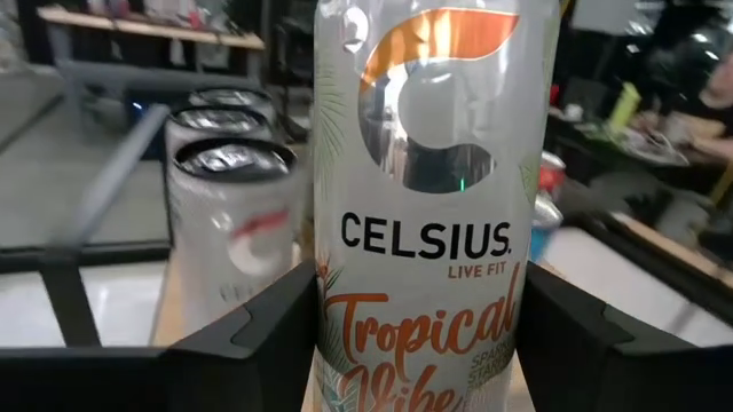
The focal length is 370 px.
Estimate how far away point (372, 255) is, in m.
0.070
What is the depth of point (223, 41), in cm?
255.1
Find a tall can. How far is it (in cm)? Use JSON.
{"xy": [430, 206], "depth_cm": 6.5}
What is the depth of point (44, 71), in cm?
365.9
